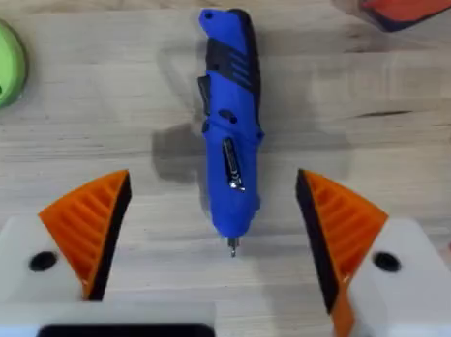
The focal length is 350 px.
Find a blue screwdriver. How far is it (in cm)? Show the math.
Position in the image: (228, 83)
Endpoints: (203, 134), (260, 129)
Size in the image = sqrt((260 - 203)^2 + (134 - 129)^2) = 57 px
Real size ≈ 5.0 cm
Distance = focal length * real size / size in the image = 350 * 5.0 / 57 = 30.7 cm
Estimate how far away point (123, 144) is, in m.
0.346
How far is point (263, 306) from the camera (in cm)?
38.7
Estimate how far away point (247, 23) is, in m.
0.294
